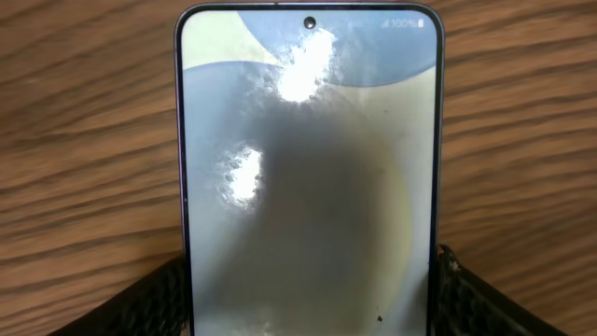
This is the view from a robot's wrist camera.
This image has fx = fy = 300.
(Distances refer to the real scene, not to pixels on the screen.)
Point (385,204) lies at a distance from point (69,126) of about 0.102 m.
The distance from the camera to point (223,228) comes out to 0.094 m.
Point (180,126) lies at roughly 0.092 m from the camera.
